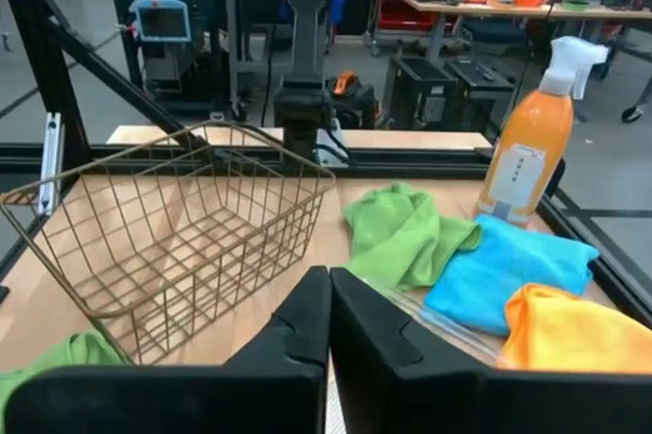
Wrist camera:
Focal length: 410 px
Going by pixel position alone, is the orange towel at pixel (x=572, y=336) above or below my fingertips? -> below
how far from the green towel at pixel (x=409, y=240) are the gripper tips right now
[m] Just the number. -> 0.394
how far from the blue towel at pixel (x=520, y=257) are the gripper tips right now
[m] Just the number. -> 0.429
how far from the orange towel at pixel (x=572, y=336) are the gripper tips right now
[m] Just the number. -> 0.358
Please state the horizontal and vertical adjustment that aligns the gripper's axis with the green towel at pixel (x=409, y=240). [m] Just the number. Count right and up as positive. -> (0.125, -0.145)
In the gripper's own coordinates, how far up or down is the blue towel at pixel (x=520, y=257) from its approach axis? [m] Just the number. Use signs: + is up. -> -0.154
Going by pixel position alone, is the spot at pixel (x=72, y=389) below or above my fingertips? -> below
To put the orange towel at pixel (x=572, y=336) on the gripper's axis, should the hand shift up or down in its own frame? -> down
